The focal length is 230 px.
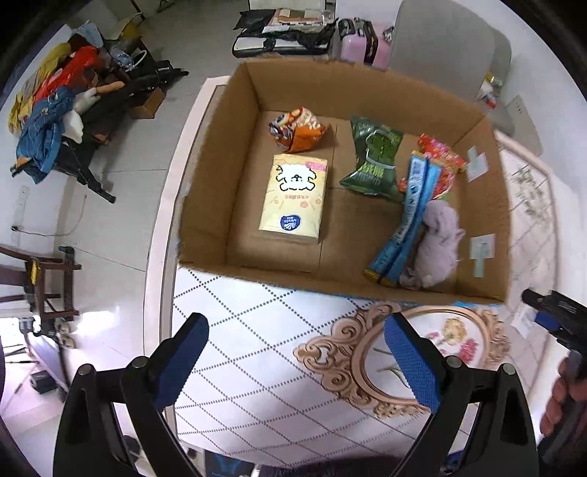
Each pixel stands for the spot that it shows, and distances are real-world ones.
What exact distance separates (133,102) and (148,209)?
884 mm

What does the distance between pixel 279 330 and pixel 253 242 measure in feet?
0.383

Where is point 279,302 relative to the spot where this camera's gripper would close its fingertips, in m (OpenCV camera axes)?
(-0.020, 0.032, 0.150)

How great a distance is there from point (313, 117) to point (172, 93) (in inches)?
63.63

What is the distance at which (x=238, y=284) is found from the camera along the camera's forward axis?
286mm

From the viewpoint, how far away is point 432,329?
0.264m

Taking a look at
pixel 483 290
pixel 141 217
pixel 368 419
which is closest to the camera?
pixel 483 290

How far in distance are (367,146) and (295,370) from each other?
0.300 meters

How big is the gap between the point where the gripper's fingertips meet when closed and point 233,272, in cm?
7.7

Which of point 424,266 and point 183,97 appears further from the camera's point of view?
point 183,97

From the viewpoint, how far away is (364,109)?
261mm

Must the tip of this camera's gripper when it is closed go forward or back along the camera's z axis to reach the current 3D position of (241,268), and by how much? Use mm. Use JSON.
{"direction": "forward", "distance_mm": 122}

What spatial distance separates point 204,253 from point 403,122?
0.319 meters

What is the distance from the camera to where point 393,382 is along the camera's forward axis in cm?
26.0

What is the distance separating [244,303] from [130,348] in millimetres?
1301

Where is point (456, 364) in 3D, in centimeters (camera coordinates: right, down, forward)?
(6.3, 4.4, 6.2)

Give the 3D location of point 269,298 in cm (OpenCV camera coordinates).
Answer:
(-3.3, 6.2, 28.2)

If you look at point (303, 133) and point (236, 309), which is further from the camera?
point (236, 309)

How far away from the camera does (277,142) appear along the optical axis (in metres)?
0.260

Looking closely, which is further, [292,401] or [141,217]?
[141,217]

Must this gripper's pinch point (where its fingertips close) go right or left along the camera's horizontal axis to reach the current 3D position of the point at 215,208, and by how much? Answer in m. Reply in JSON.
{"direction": "left", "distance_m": 0.087}

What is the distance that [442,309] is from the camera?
0.872ft

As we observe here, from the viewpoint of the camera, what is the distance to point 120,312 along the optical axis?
1.030 meters

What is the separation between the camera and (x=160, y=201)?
30.6 centimetres

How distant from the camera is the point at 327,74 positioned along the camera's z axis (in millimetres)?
211

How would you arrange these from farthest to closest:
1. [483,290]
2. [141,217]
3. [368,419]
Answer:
[141,217] → [368,419] → [483,290]

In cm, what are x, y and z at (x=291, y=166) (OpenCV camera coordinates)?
(-0.4, -9.2, 23.7)
